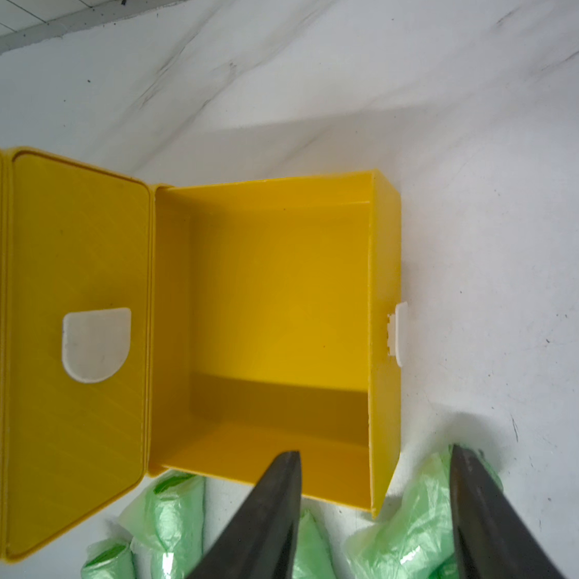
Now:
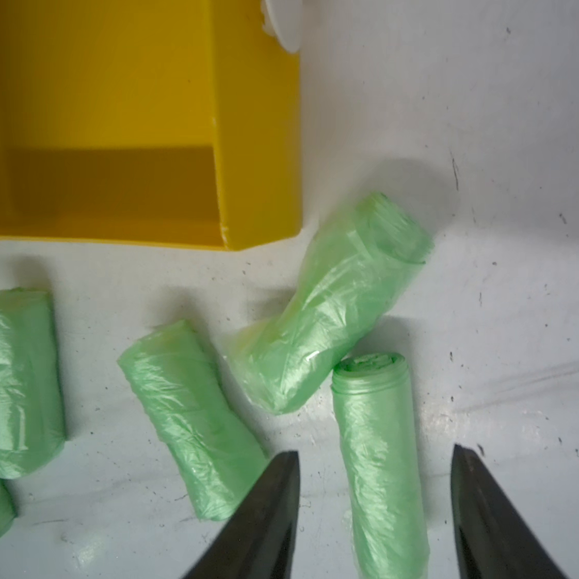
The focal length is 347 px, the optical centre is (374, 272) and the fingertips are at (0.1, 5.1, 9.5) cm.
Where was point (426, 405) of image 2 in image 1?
out of view
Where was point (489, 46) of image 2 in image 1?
[535, 349]
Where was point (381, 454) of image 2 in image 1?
out of view
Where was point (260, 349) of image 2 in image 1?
[374, 557]
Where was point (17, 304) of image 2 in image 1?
[188, 488]
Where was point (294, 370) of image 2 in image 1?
out of view
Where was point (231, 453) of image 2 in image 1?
out of view
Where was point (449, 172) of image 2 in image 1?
[510, 428]
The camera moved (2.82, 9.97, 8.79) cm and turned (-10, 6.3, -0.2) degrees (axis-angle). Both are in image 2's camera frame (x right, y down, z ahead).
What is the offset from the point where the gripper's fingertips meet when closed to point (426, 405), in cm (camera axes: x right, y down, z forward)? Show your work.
In image 1: out of view, so can't triangulate
Depth by eye ≈ 18.7 cm
Right of the camera ≈ 2.8 cm
Down from the camera ≈ 6.7 cm
Offset = (right, down, depth) - fingertips = (2.8, 6.7, 18.7) - (0.1, 5.1, 9.5) = (2.7, 1.6, 9.2) cm
If I closed now, would that point be between the fingertips? no
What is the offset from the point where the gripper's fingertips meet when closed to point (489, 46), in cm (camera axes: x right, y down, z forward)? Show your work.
In image 1: (535, 349)
Lens distortion: small, but non-square pixels can throw off triangulation
Depth by eye ≈ 15.5 cm
Right of the camera ≈ 5.2 cm
Down from the camera ≈ -9.5 cm
Offset = (right, down, depth) - fingertips = (5.2, -9.5, 15.5) - (0.1, 5.1, 9.5) = (5.1, -14.6, 6.0) cm
If I closed now, would that point be between the fingertips? no
